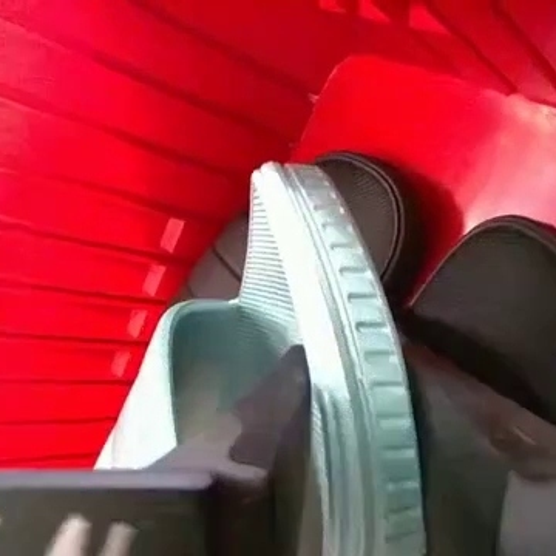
so is the black slides @ x=535, y=340 left of the tool tip or what
(1) Yes
(2) No
2
The sage green slide @ x=318, y=309 closer than 4 cm to the fingertips?
(1) No
(2) Yes
2
From where this photo was taken, how far away is the black slides @ x=535, y=340?
(1) 17 cm
(2) 10 cm
1
